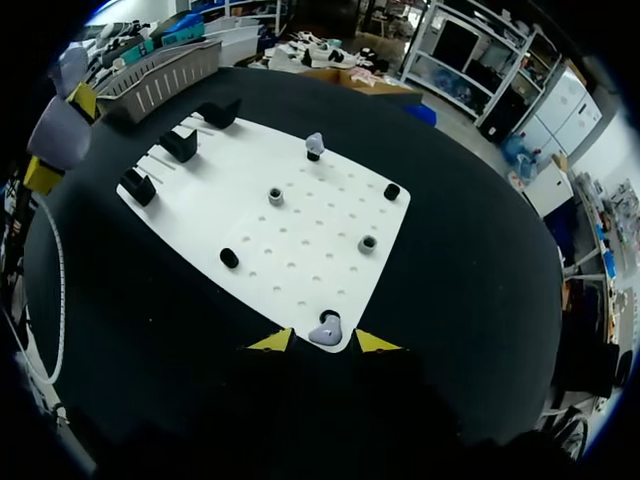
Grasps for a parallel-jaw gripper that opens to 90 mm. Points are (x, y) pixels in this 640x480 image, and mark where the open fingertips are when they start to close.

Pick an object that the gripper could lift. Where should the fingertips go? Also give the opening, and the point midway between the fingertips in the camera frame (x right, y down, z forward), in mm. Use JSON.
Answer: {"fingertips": [[304, 311], [343, 353]], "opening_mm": 37, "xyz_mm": [0, 52, 126]}

